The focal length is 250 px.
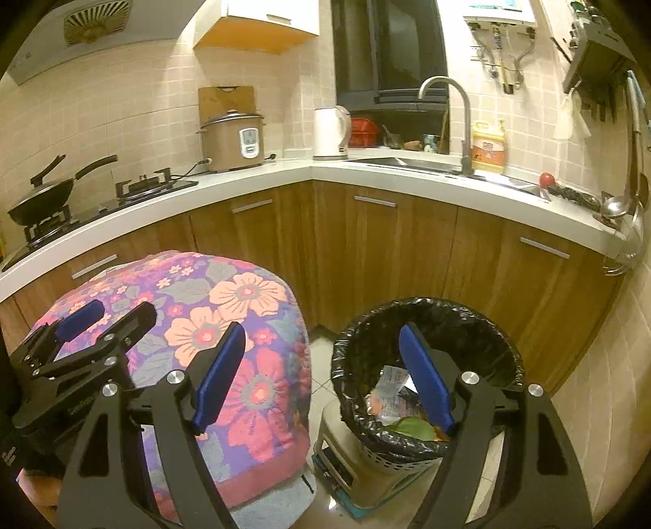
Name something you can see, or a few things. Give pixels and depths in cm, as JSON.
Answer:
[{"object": "rice cooker", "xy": [232, 138], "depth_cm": 84.0}, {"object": "black liner", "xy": [427, 325], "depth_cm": 39.2}, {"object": "green leaf", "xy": [410, 426], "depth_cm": 32.1}, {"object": "rounded bulk", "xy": [261, 393], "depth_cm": 20.2}, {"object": "white counter", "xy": [400, 179], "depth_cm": 62.5}, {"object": "low stool", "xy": [349, 460], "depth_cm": 38.8}]

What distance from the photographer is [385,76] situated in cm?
106.6

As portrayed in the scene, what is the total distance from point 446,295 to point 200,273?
0.632 metres

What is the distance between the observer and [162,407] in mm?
56

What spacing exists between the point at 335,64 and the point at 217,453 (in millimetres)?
1752

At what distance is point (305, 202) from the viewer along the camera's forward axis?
0.891 m

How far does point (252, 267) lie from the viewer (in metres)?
0.421

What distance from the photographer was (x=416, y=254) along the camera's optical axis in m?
0.693

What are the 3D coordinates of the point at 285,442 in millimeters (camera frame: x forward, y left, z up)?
(174, 33, -153)

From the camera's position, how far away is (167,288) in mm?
359

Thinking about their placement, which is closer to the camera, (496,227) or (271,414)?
(271,414)

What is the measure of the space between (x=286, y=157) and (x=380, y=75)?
29.02 inches

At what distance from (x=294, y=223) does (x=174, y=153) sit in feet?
2.331

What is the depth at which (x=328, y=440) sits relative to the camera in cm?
45.7

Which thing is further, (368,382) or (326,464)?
(326,464)

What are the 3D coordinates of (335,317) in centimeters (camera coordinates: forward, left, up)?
(109.1, -4.7, -23.1)

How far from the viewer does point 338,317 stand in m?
1.083

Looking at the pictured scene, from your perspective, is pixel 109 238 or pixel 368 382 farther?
pixel 109 238
